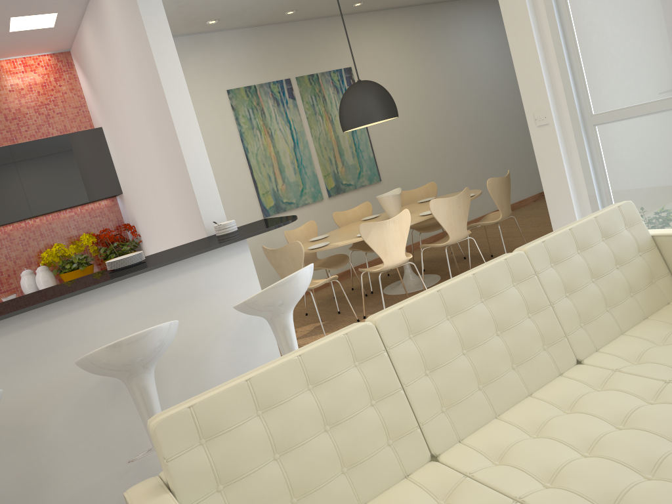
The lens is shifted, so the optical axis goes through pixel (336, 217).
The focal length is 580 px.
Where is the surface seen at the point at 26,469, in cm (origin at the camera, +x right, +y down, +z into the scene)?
(-142, 116, 267)

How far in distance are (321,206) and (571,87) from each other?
338 centimetres

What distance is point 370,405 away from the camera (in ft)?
6.22

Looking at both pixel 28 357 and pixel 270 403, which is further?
pixel 28 357

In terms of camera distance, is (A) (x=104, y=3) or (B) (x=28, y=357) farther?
(A) (x=104, y=3)

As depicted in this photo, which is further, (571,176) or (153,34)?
(571,176)

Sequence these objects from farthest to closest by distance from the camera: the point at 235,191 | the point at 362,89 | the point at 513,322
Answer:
the point at 235,191, the point at 362,89, the point at 513,322

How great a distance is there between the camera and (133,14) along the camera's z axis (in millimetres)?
3761

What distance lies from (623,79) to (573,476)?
11.1 ft

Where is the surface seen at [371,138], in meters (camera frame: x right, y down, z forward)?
(0.45, -1.02, 7.51)

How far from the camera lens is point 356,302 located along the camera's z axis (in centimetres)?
596

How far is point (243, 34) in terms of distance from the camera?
21.9ft

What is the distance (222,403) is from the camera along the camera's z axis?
1696 mm

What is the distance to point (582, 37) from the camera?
4.38 m

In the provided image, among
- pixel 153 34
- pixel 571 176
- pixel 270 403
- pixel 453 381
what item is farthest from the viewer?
pixel 571 176

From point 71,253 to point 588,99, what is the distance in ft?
15.2

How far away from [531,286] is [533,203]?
6912 mm

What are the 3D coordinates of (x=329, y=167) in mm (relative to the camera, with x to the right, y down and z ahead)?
(-85, -623, 7144)

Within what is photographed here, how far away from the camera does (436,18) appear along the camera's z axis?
26.8 feet

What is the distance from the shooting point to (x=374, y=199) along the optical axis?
24.6 feet

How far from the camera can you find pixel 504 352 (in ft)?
7.13

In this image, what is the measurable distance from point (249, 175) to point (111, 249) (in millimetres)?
1825

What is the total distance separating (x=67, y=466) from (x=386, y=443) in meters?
1.74
